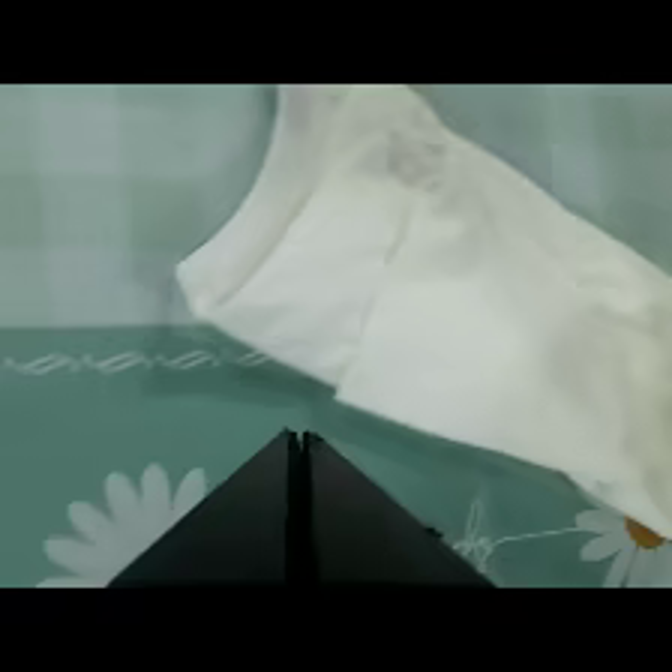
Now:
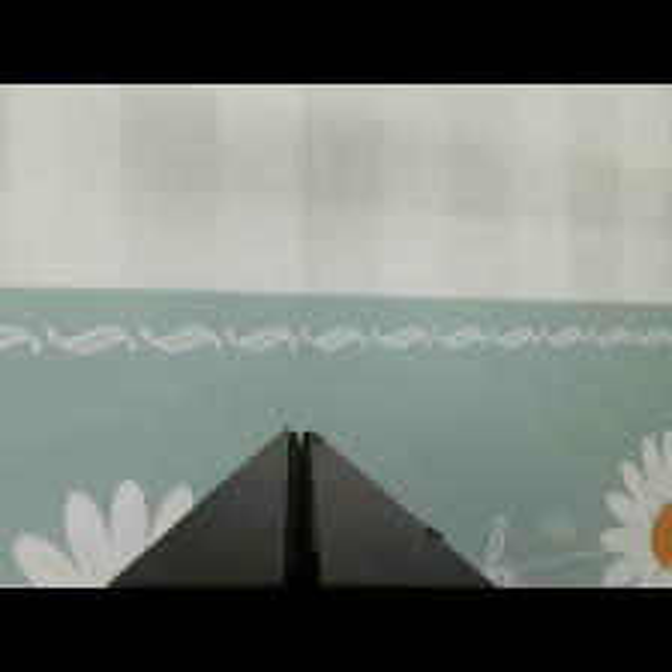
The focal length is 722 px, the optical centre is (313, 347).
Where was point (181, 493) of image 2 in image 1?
[197, 473]
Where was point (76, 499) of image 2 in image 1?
[115, 477]
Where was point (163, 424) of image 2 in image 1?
[181, 418]
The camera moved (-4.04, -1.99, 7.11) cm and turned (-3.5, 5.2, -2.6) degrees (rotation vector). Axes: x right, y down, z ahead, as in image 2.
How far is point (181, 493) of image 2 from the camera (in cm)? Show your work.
In image 1: (197, 473)
Lens distortion: small
With the camera's turn undone = (197, 473) rotated by (3.5, -5.2, 2.6) degrees = (125, 423)
Shift in y = 423 - 493 = -70 px
Pixels from centre = 423 - 347 = 76 px
Depth = (focal length · move down - pixels from centre · move ahead) / shift = (722 · (-1.99) - 76 · 7.11) / (-70) = (-1436.78 - 540.36) / (-70) = -1977.14 / (-70) = 28.2 cm
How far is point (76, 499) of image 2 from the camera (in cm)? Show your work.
In image 1: (115, 477)
Lens distortion: small
With the camera's turn undone = (115, 477) rotated by (3.5, -5.2, 2.6) degrees = (40, 424)
Shift in y = 424 - 499 = -75 px
Pixels from centre = 424 - 347 = 77 px
Depth = (focal length · move down - pixels from centre · move ahead) / shift = (722 · (-1.99) - 77 · 7.11) / (-75) = (-1436.78 - 547.47) / (-75) = -1984.25 / (-75) = 26.5 cm
